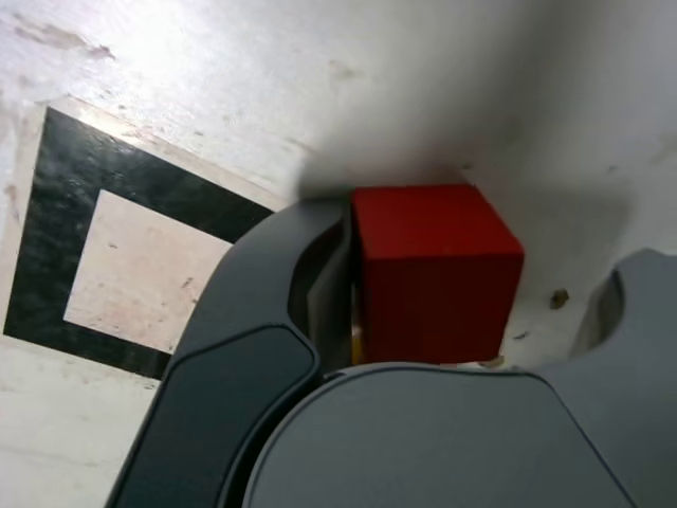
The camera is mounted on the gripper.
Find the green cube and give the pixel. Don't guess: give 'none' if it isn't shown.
none
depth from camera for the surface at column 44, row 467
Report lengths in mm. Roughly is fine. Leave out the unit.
209
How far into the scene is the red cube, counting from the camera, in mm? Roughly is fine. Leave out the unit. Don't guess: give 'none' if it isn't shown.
102
